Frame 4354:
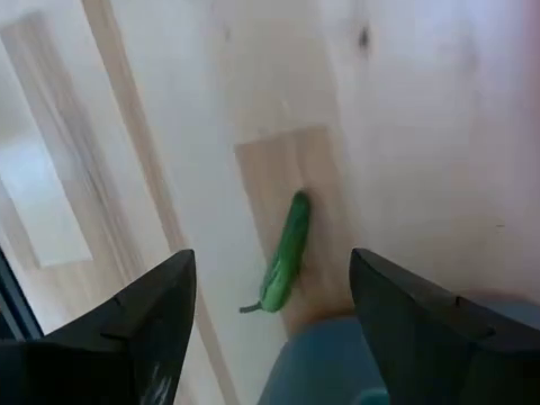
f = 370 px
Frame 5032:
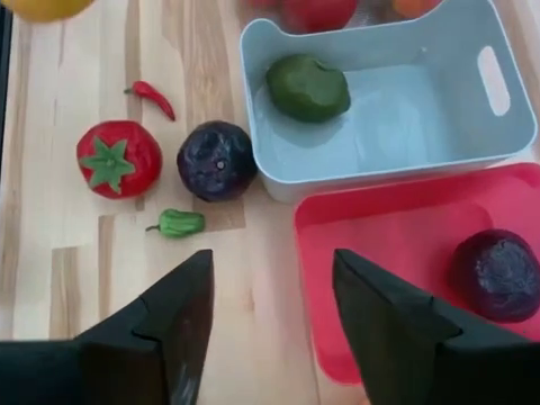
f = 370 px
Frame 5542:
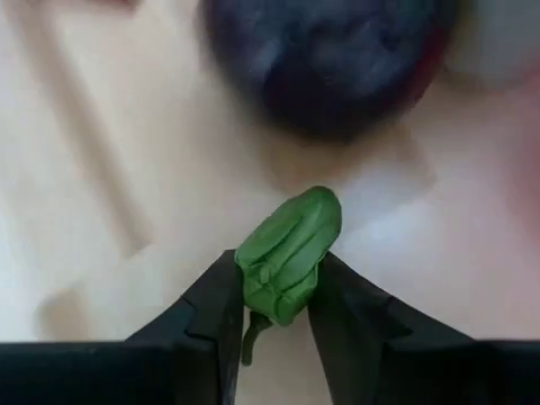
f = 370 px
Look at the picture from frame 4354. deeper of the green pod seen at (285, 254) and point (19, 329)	point (19, 329)
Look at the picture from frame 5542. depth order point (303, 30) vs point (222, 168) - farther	point (222, 168)
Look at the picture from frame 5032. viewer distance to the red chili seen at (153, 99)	34.7cm
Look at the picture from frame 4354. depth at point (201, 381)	19.0cm
